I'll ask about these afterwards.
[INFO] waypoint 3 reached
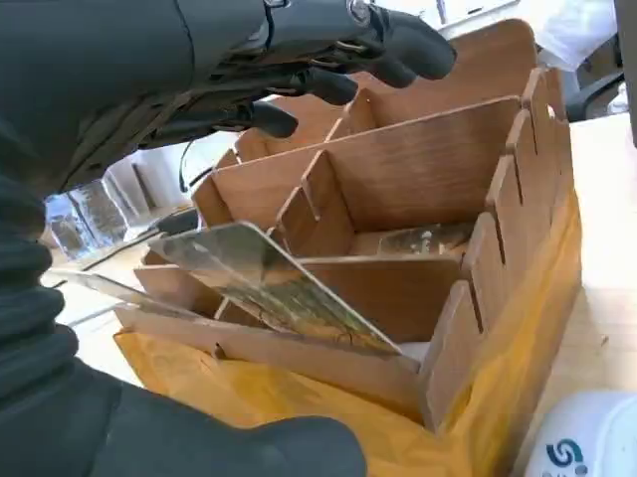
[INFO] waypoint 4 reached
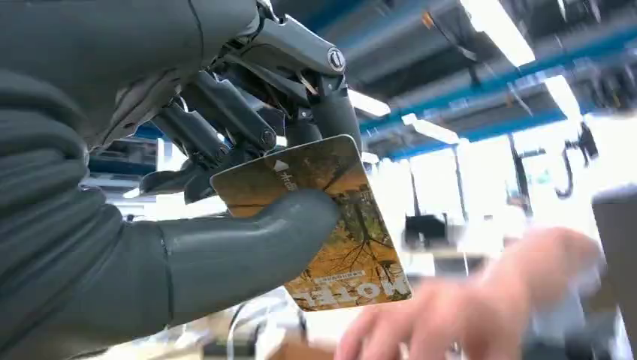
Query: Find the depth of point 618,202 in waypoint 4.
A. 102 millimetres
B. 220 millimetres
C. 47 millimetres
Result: B
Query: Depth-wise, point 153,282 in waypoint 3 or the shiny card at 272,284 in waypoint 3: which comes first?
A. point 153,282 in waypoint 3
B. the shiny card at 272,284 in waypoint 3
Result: B
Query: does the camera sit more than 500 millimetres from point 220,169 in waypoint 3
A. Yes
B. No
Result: B
